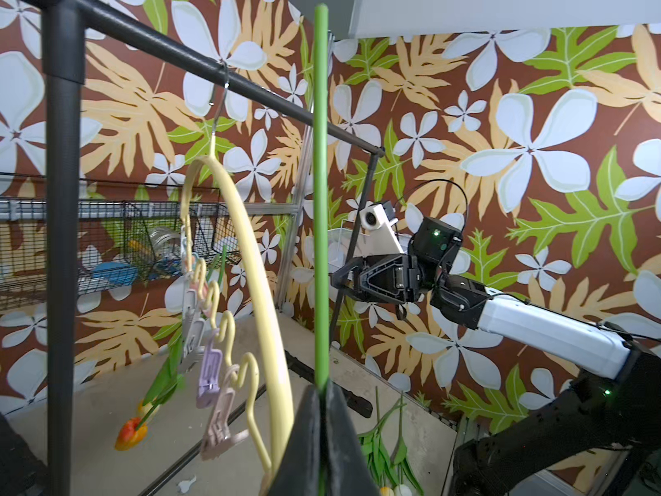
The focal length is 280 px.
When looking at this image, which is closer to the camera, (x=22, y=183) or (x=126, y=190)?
(x=22, y=183)

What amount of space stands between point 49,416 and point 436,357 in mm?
850

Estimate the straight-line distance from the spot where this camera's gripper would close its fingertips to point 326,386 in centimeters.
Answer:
0.8

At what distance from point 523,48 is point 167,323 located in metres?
1.11

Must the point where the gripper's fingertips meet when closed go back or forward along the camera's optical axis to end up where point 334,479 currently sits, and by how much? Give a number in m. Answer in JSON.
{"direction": "back", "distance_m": 0.036}

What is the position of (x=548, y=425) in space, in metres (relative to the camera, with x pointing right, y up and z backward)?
(0.336, -0.257, -0.442)

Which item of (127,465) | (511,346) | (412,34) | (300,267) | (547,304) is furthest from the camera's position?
(300,267)

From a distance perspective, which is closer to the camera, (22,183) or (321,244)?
(321,244)

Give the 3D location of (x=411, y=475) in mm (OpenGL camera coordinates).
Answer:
(173, -458, -611)

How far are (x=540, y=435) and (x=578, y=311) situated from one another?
0.34 m

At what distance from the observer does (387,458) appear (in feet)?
2.05

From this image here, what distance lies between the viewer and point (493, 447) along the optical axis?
1.603ft

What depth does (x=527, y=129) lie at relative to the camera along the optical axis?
659 mm

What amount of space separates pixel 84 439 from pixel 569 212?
108.7 cm

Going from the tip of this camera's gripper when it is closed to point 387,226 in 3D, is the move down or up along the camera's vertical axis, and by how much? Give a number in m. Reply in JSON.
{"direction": "up", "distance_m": 0.080}

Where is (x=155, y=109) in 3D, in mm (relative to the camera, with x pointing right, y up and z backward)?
(-372, 275, -578)

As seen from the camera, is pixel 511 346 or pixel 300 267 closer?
pixel 511 346

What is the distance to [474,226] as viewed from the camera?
0.74 m

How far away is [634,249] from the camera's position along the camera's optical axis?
1.929 feet

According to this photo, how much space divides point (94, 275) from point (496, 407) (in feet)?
3.21

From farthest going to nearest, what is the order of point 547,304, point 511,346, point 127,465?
point 511,346, point 547,304, point 127,465

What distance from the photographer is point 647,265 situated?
0.58 m

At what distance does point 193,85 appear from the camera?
0.62 meters

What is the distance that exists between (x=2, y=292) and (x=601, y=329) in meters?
0.98

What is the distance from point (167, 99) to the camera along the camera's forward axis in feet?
1.93

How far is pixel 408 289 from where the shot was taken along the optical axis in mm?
403

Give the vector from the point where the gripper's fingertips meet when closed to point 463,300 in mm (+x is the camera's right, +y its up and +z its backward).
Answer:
(206, -26, -339)
